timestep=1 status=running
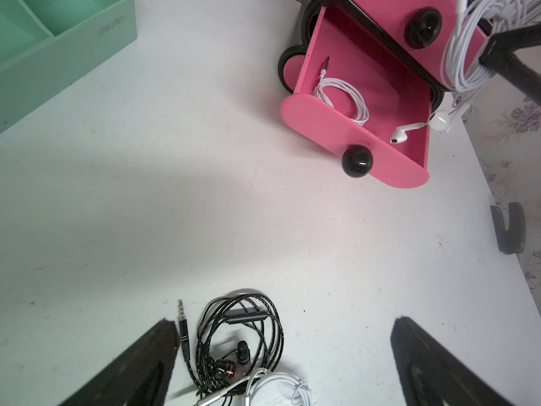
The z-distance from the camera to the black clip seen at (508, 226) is 449 millimeters.
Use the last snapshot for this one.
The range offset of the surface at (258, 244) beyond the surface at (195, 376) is 52 millimeters.
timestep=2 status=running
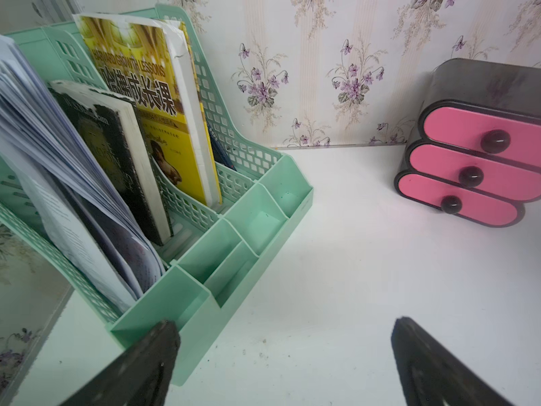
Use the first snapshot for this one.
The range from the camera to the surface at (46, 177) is 187 millimeters.
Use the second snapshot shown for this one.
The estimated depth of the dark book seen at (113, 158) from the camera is 325 millimeters.
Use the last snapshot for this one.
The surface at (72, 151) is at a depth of 193 millimeters.
